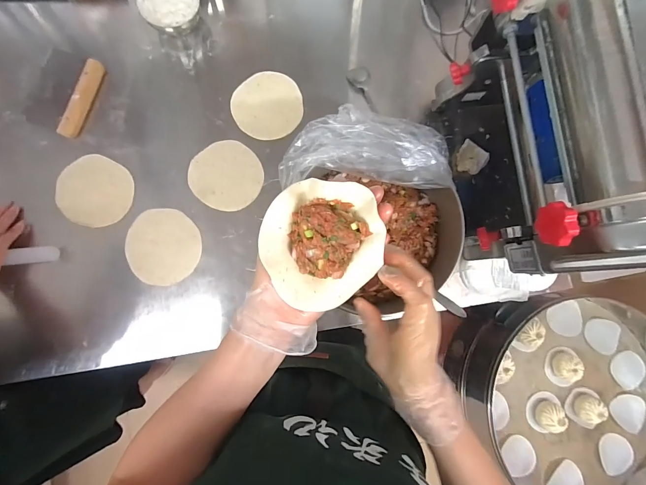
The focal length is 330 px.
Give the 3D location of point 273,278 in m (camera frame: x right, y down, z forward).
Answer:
(-0.044, 0.032, 0.292)

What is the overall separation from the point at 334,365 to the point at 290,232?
10.56 inches

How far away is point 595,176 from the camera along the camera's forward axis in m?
0.359

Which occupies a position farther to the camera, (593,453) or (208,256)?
(593,453)

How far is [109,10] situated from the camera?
2.173 feet

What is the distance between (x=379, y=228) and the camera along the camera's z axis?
0.956ft

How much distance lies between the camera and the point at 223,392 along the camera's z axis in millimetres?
305

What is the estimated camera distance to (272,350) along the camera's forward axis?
1.005 ft

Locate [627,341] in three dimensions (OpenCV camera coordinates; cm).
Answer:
(77.9, 25.3, 84.8)

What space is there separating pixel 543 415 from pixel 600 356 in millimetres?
211

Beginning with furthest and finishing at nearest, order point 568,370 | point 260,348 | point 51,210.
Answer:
1. point 568,370
2. point 51,210
3. point 260,348

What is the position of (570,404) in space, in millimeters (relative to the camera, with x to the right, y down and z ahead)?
(612, 399, 818)

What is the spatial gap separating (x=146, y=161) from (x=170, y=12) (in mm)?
281

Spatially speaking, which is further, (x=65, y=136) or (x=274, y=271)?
(x=65, y=136)

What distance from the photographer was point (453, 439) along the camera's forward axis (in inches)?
12.86

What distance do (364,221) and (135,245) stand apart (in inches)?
18.76

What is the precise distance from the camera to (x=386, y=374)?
0.312 meters

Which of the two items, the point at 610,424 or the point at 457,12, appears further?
the point at 610,424

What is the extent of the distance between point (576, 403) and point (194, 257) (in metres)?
0.951

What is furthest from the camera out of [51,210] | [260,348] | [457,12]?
[457,12]

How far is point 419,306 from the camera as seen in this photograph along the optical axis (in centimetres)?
28.4

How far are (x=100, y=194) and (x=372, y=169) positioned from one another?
0.485m

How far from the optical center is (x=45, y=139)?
592 millimetres
